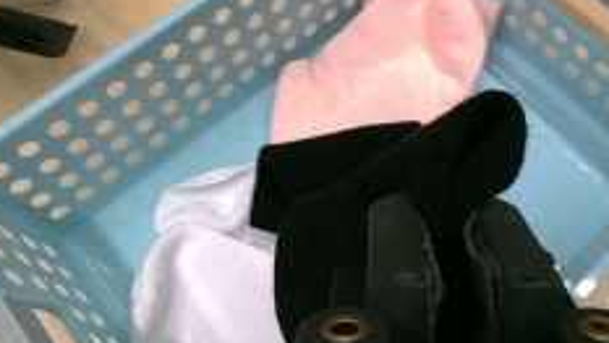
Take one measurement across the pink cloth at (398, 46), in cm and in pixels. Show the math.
Physical size: about 11.0 cm
Endpoints: (296, 61), (490, 34)
Apparent size = sqrt((490 - 296)^2 + (61 - 34)^2) = 196 px
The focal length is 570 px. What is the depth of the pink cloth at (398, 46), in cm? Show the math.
Distance from the camera = focal length * physical size / apparent size = 570 * 11.0 / 196 = 32.0 cm
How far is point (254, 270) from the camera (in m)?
0.280
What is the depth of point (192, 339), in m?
0.274
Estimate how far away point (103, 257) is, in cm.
29.6
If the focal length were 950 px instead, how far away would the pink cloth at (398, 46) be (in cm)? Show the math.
Distance from the camera = focal length * physical size / apparent size = 950 * 11.0 / 196 = 53.3 cm
